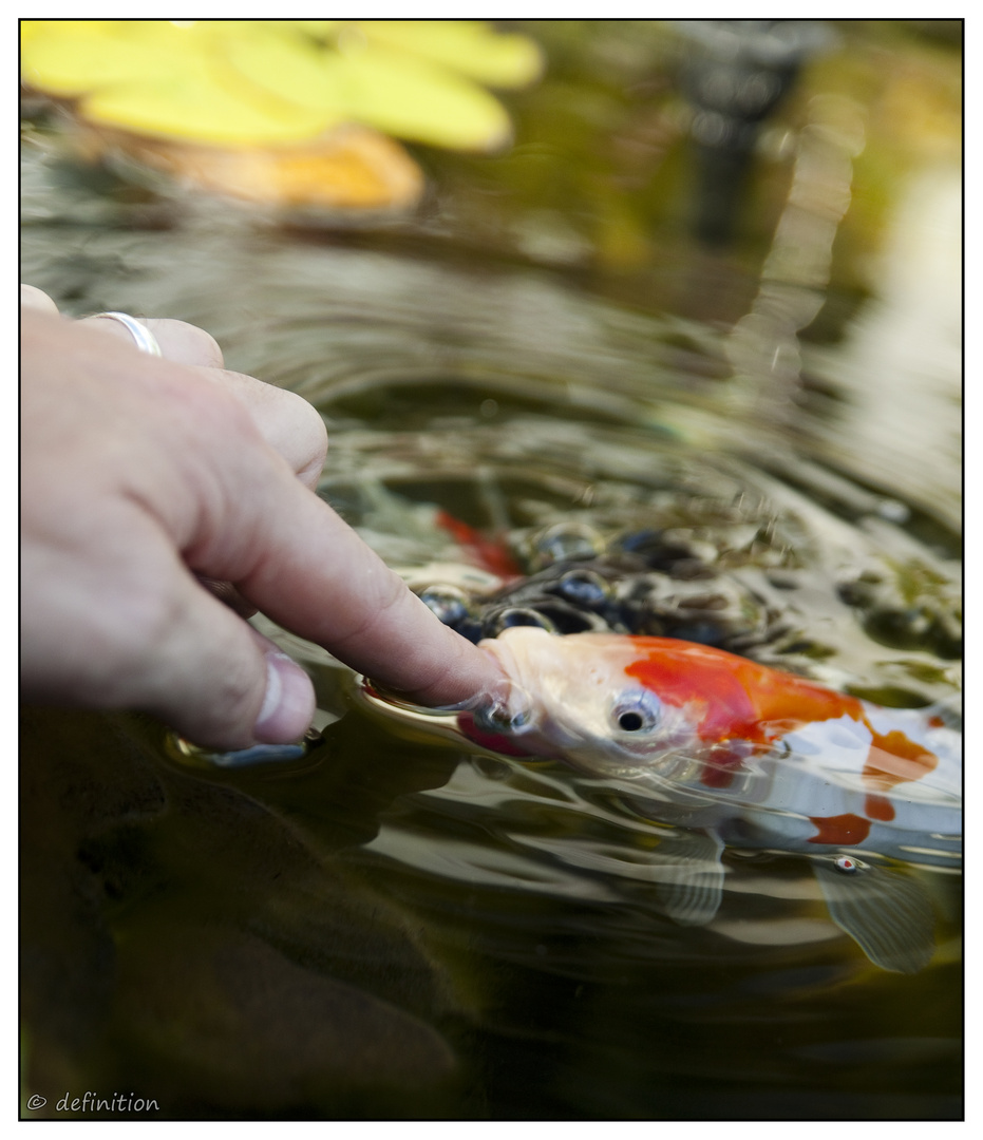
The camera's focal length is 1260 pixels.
the silver ring @ (136, 331) span (cm): 2.0
the koi fish @ (747, 770) z-depth (cm): 36.2
